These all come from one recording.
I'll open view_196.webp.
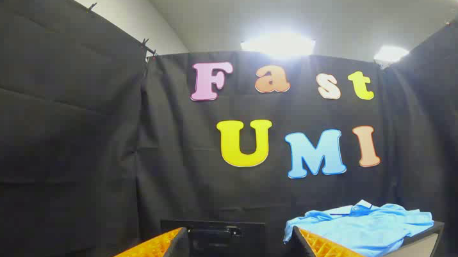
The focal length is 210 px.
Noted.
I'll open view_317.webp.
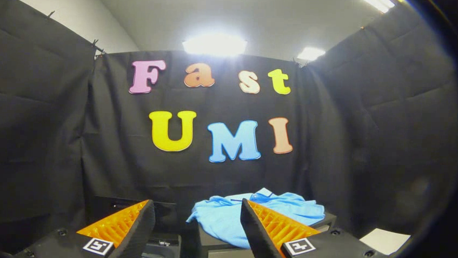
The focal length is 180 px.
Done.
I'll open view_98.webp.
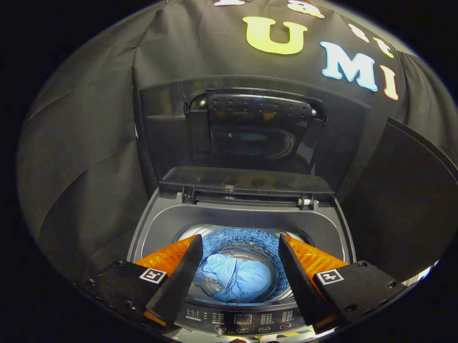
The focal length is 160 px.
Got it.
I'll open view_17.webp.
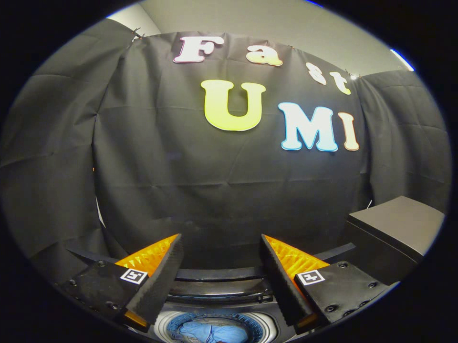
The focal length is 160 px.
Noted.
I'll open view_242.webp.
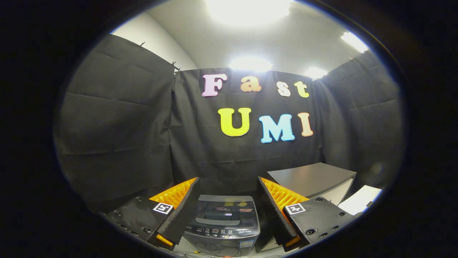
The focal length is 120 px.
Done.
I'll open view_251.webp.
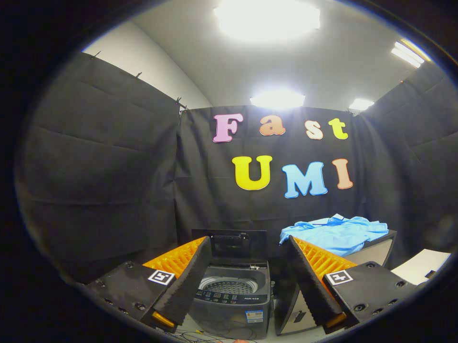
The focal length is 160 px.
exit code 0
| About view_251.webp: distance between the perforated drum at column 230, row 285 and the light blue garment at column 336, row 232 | 58.8 centimeters |
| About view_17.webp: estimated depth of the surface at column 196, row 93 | 61.8 centimeters |
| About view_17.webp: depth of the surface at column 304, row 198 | 73.5 centimeters |
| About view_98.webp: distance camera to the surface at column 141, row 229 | 20.3 centimeters |
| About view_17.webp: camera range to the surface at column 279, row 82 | 70.2 centimeters |
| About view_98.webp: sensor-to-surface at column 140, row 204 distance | 63.4 centimeters |
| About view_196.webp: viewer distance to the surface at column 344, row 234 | 37.3 centimeters |
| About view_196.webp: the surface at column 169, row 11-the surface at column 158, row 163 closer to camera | The surface at column 158, row 163 |
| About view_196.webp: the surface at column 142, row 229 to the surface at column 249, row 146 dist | 81.0 centimeters |
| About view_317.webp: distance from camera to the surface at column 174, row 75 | 124.5 centimeters |
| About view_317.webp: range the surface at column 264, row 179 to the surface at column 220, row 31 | 263.8 centimeters |
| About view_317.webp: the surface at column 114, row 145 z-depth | 94.1 centimeters |
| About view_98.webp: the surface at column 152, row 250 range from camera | 20.1 centimeters |
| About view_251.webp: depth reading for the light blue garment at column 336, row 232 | 40.1 centimeters |
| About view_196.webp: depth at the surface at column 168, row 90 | 127.2 centimeters |
